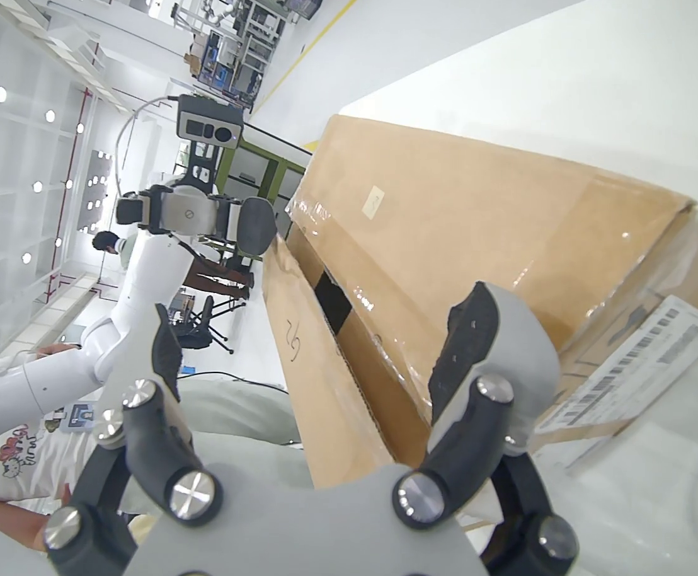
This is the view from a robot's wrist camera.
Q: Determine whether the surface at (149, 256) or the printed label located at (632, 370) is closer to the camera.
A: printed label located at (632, 370)
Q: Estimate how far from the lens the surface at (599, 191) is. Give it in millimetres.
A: 102
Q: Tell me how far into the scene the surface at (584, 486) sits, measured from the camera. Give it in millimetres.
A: 217
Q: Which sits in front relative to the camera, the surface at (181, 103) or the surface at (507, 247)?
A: surface at (507, 247)
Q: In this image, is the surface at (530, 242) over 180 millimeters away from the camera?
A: No.
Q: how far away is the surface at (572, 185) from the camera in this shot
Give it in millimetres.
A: 110
